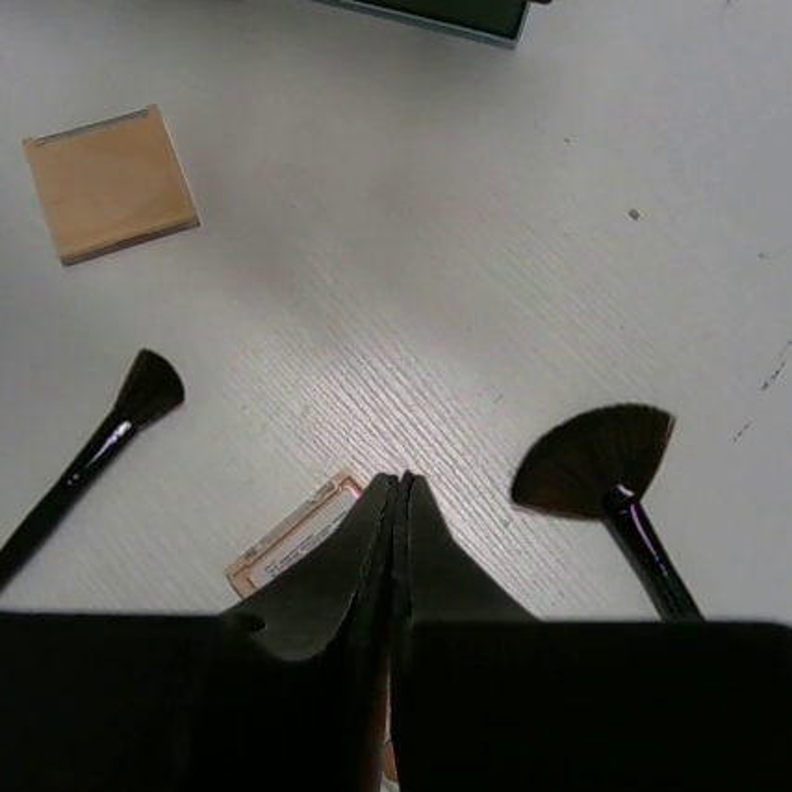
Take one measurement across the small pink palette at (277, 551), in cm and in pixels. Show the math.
Physical span ≈ 7.2 cm
Endpoints: (234, 589), (359, 481)
Span in pixels = √((359 − 234)² + (589 − 481)²) = 165 px
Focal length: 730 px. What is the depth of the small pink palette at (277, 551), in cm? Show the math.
Distance from the camera = focal length × physical span ÷ span in pixels = 730 × 7.2 ÷ 165 = 31.9 cm
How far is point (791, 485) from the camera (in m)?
0.36
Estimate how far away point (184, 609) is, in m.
0.32
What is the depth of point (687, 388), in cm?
36.7
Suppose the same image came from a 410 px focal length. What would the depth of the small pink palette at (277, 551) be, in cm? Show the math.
Distance from the camera = focal length × physical span ÷ span in pixels = 410 × 7.2 ÷ 165 = 17.9 cm
